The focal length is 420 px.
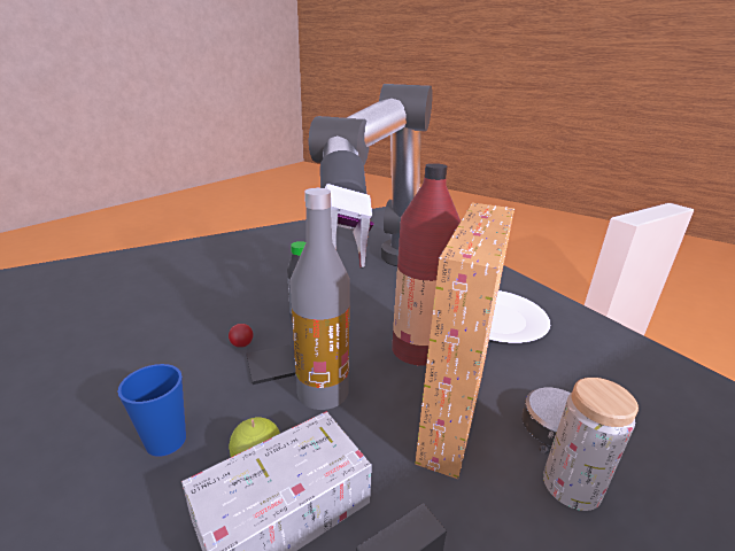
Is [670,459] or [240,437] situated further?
[670,459]

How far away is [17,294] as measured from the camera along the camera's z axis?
2.762ft

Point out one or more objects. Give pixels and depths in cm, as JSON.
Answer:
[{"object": "tile", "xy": [271, 364], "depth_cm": 66.3}, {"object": "cup", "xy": [157, 413], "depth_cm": 47.6}, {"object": "ball", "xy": [240, 335], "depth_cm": 68.7}, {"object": "bottle", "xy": [320, 311], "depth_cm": 51.5}]

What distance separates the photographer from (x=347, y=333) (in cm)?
56.0

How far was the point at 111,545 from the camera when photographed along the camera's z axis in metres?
0.42

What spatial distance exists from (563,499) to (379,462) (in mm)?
209

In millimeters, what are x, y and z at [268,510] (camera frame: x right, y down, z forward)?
(-92, 218, 390)

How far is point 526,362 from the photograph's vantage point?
2.284ft

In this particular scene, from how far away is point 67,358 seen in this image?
2.200 feet

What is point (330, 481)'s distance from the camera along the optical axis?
419 millimetres

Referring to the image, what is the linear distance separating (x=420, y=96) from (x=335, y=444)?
0.61 m

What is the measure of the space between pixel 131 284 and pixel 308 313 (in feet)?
1.87

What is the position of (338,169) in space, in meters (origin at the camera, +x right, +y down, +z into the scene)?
(-0.046, -0.166, 0.658)

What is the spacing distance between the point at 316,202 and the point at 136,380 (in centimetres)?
30.6

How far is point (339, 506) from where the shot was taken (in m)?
0.43

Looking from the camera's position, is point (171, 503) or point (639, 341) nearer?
point (171, 503)

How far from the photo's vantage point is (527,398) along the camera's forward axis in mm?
573

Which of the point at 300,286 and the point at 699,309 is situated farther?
the point at 699,309
